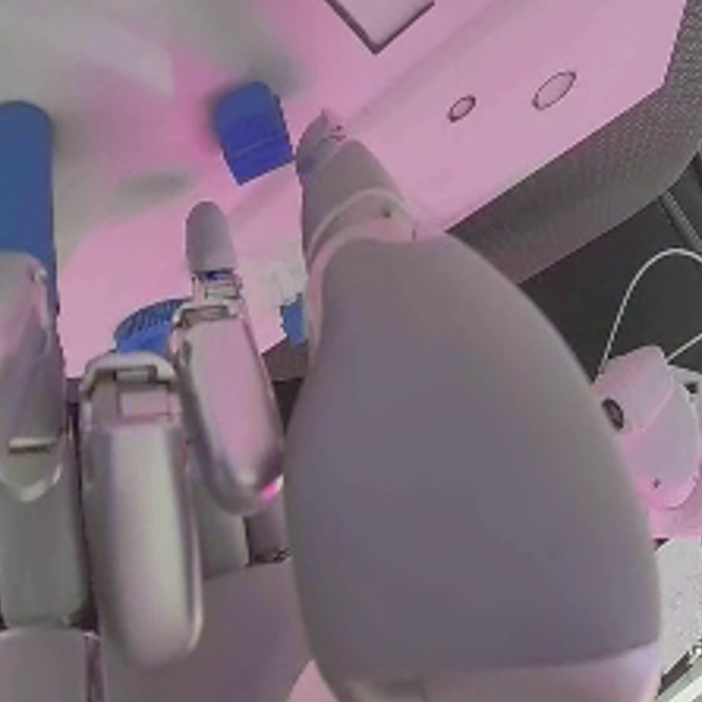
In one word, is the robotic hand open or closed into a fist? Open
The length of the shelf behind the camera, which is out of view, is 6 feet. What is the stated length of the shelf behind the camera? The shelf behind the camera is stated to be 6 feet long.
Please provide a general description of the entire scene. A grey robotic hand with jointed fingers extends over a pale surface that has a pink tint. Several blue objects are visible near the fingers. A dark area with a thin white cable and a pale, rounded device can be seen on the right.
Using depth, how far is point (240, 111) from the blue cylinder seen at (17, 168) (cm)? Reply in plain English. Around 6.4 centimeters, point to point.
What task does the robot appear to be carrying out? The robot appears to be reaching its hand towards blue objects on a pale surface.
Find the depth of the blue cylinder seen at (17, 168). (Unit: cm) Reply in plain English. Depth: 6.5 centimeters.
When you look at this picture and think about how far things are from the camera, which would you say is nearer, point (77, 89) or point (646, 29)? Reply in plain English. Pretty sure it's point (77, 89).
